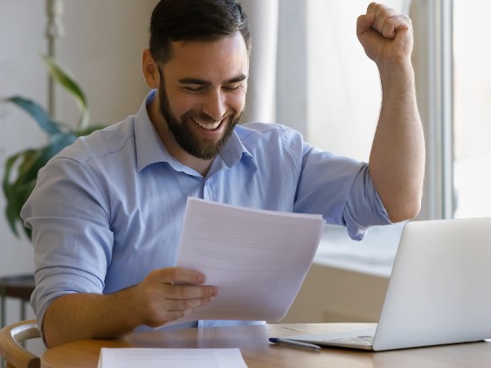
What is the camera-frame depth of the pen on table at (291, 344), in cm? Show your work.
Opposite edges: (268, 339), (320, 348)
Real span across the view ~ 8.6 cm
Span in the image = sqrt((320 - 268)**2 + (348 - 339)**2) = 53 px
Focal length ~ 1870 px
Distance from the camera = focal length * real span / span in the image = 1870 * 8.6 / 53 = 303.4 cm
